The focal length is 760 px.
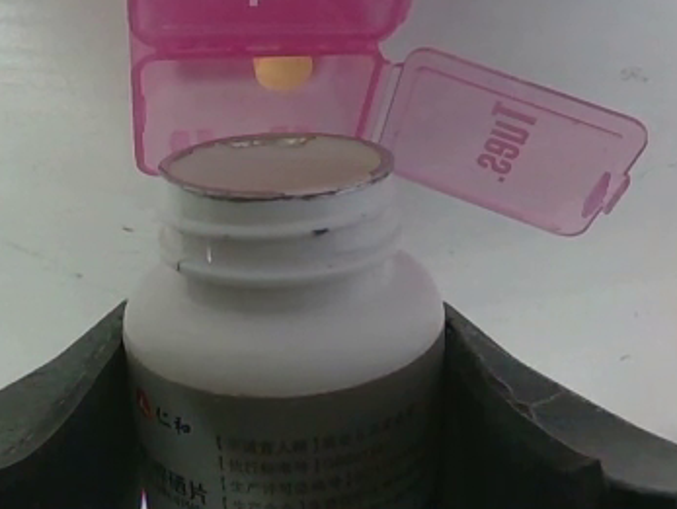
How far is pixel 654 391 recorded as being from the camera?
1.106 ft

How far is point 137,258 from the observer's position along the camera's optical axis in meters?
0.177

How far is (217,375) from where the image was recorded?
0.098 metres

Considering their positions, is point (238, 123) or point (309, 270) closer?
point (309, 270)

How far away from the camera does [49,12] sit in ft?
0.387

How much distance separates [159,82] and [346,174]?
0.030 metres

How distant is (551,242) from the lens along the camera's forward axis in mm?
213

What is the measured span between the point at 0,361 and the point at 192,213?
0.132m

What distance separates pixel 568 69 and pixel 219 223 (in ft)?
0.303

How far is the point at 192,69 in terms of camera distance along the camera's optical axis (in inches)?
4.18

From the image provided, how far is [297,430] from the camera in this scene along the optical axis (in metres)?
0.099

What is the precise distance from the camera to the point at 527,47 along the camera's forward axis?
14.9 cm

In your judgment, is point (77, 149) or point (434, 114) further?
point (77, 149)

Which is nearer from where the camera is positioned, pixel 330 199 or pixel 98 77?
pixel 330 199

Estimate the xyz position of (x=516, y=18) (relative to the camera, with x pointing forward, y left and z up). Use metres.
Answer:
(0.142, -0.033, 0.044)

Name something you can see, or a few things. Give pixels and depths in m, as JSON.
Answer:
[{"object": "yellow pill", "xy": [283, 69], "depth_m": 0.111}, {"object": "white pill bottle", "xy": [279, 424], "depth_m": 0.099}]

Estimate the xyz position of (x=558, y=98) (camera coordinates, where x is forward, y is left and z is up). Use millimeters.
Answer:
(116, -33, 24)

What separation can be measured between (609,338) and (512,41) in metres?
0.162
